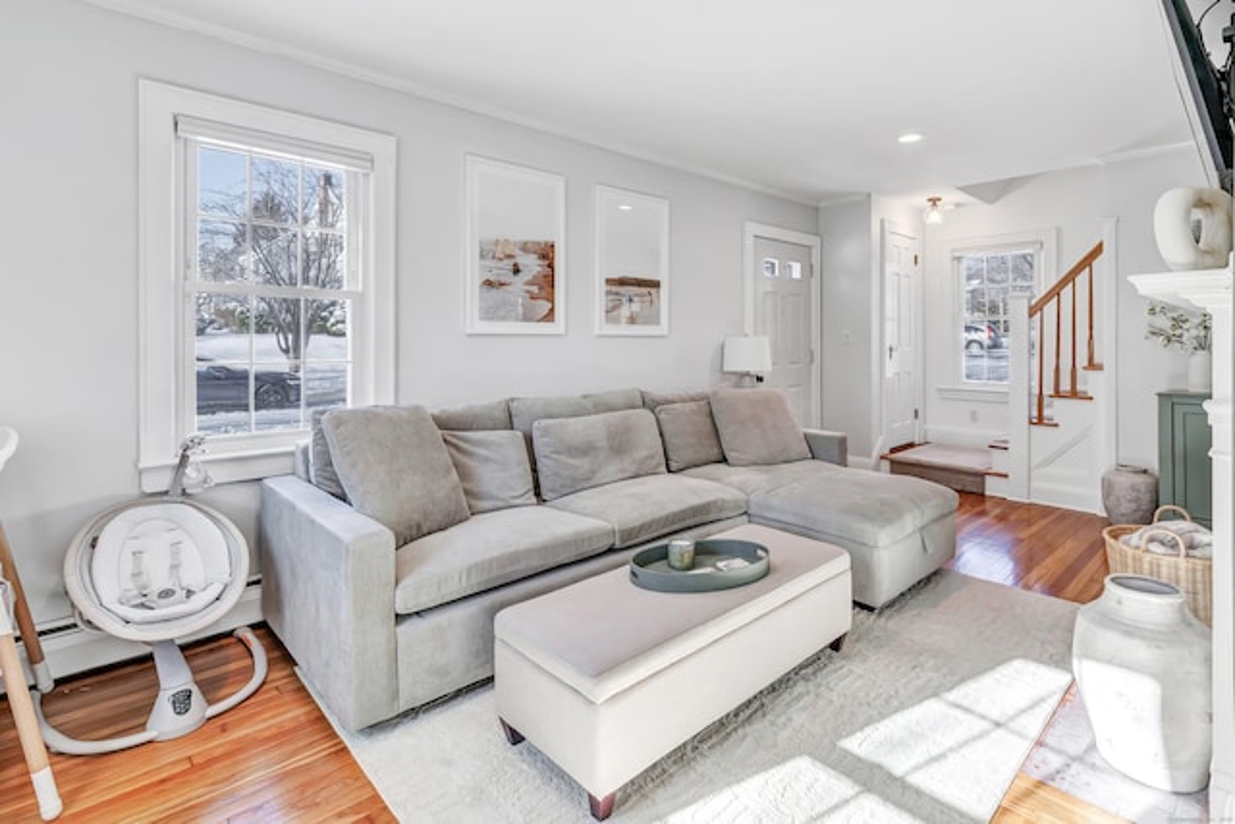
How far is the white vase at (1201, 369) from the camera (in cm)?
394.2
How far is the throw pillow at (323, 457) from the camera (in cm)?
256.8
